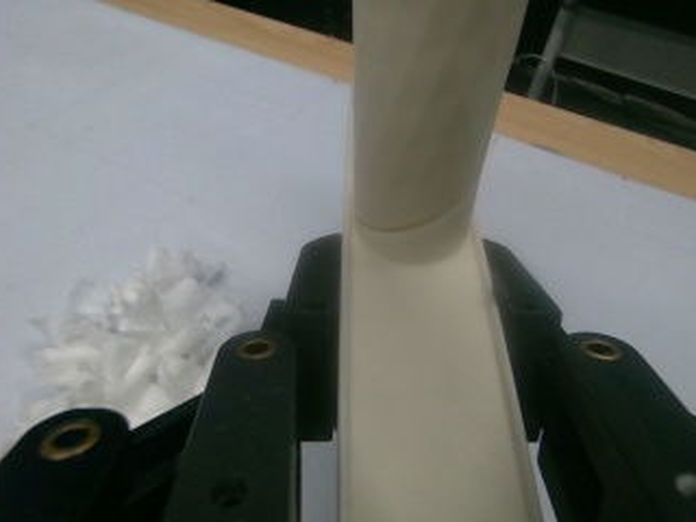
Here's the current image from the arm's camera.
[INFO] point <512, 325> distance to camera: 7.9 cm
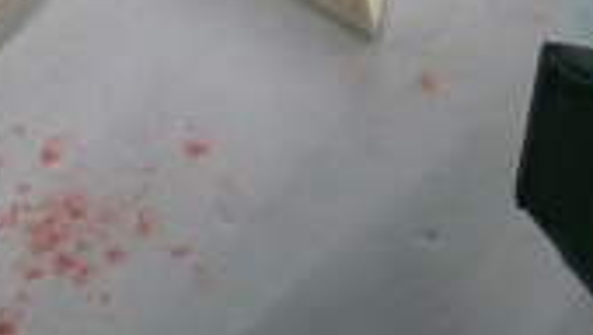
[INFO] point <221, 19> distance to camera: 15.9 cm
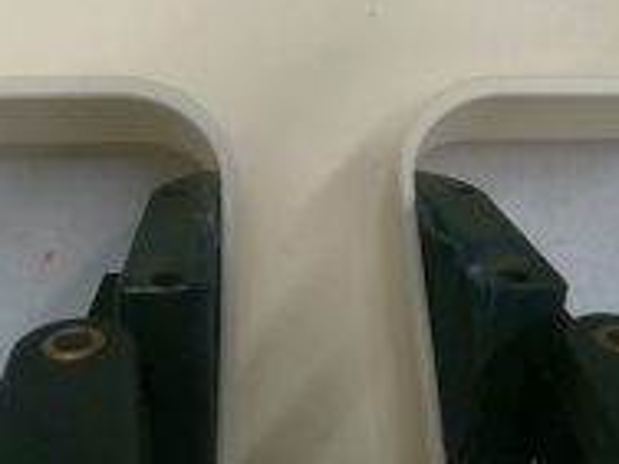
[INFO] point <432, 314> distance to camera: 8.7 cm
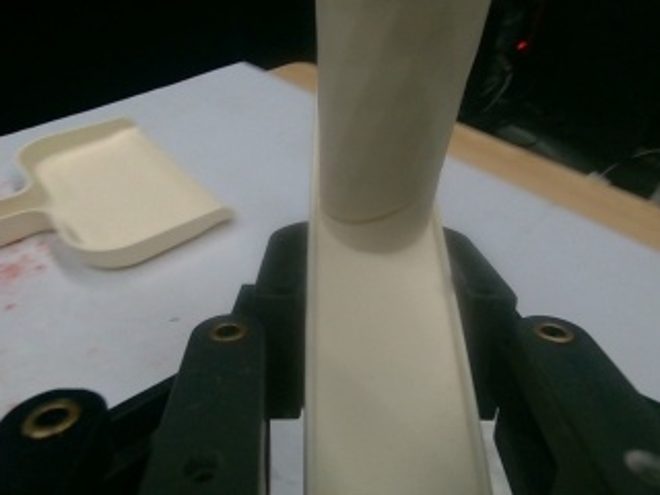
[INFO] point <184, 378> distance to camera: 6.1 cm
